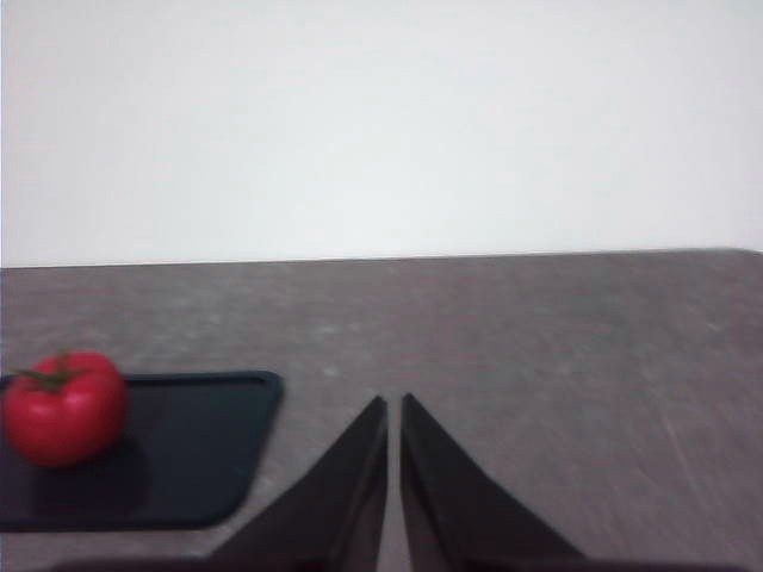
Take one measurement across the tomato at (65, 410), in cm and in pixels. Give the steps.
Actual size ≈ 7.9 cm
Edge pixels: (52, 355), (78, 461)
Apparent size = sqrt((78 - 52)^2 + (461 - 355)^2) = 109 px
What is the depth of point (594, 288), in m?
0.623
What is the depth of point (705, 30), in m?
0.622
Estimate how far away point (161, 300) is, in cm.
63.0
